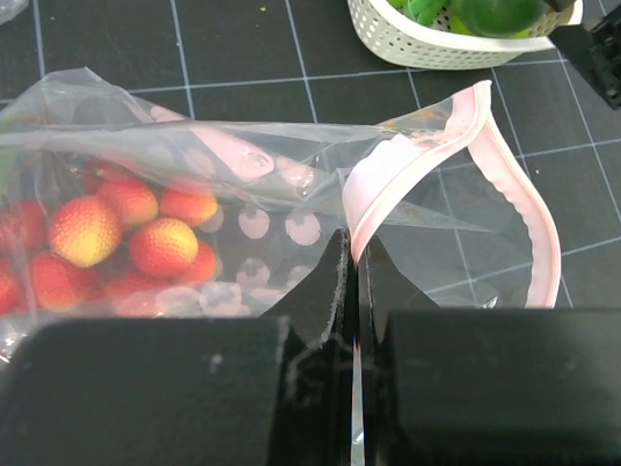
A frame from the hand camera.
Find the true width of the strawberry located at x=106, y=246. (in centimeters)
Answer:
4.5
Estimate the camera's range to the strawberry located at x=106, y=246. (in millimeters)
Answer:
310
